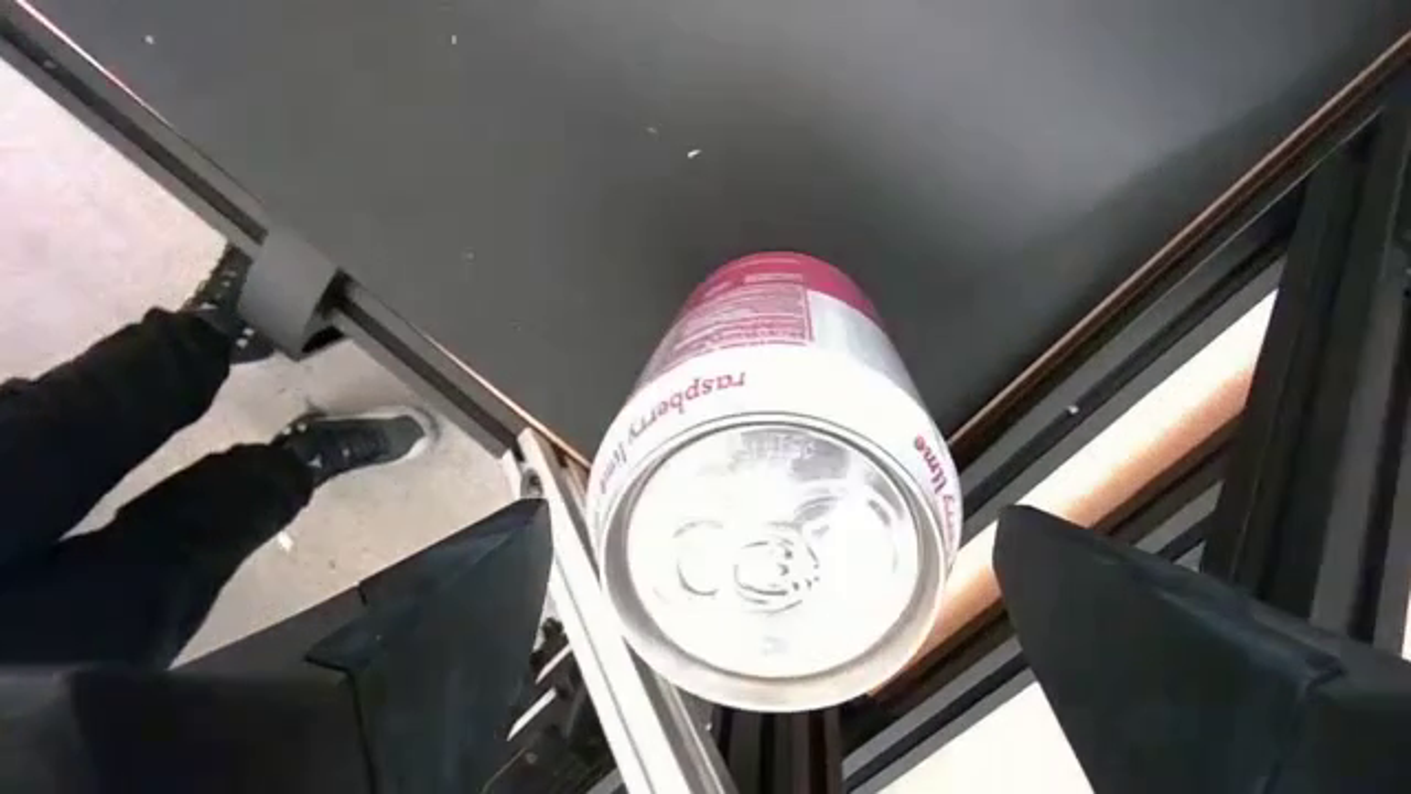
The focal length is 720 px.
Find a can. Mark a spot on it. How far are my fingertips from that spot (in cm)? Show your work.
Where the fingertips would meet: at (777, 521), depth ~ 10.9 cm
Can: at (777, 486), depth ~ 12.3 cm
Forward = object depth - fingertip depth = 12.3 - 10.9 = 1.4 cm
Right of the fingertips ~ 0.1 cm
Down from the fingertips ~ -0.4 cm
Distance = sqrt(forward**2 + right**2 + down**2) = sqrt(1.4**2 + 0.1**2 + (-0.4)**2) = 1.5 cm
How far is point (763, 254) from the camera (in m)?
0.225
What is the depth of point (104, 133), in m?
0.238
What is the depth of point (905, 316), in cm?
22.7
